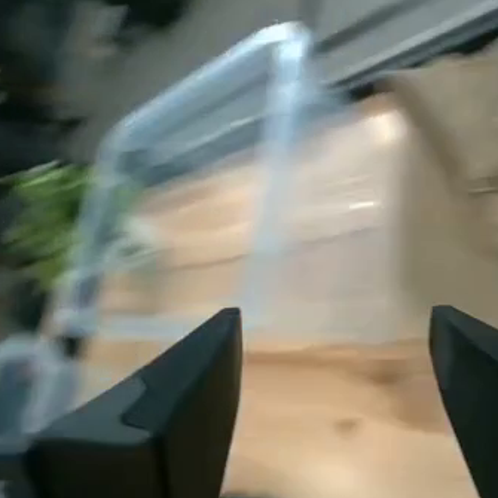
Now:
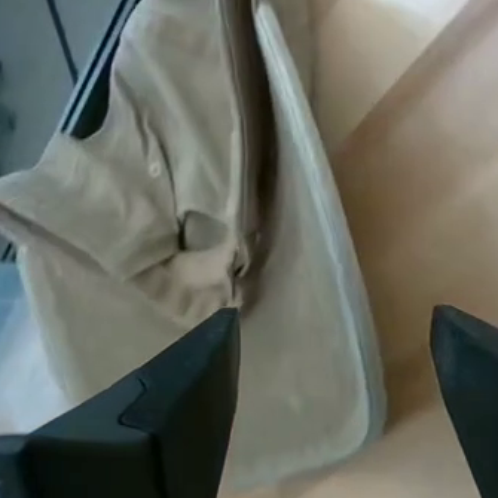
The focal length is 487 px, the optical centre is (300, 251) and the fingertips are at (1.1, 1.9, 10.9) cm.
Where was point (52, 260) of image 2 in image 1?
[419, 152]
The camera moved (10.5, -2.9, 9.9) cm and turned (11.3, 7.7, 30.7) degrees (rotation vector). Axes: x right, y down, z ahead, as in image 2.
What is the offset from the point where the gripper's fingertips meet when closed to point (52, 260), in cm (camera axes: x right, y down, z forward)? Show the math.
Match in image 1: (419, 152)
Lens distortion: small
With the camera's turn undone = (419, 152) rotated by (-11.3, -7.7, -30.7) degrees = (313, 218)
Shift in x = 313 - 52 = 261 px
Pixels from centre = 313 - 300 = 13 px
Depth = (focal length × move right - pixels from centre × move ahead) / shift = (487 × 10.5 - 13 × 9.9) / 261 = (5113.5 - 128.7) / 261 = 4984.8 / 261 = 19.1 cm
Right of the camera = (x - centre x) × depth / focal length = (52 - 300) × 19.1 / 487 = -9.7 cm
Down from the camera = (y - centre y) × depth / focal length = (260 - 251) × 19.1 / 487 = 0.4 cm
Offset = (right, down, depth) - fingertips = (-9.7, 0.4, 19.1) - (1.1, 1.9, 10.9) = (-10.8, -1.5, 8.2) cm
Between the fingers? no
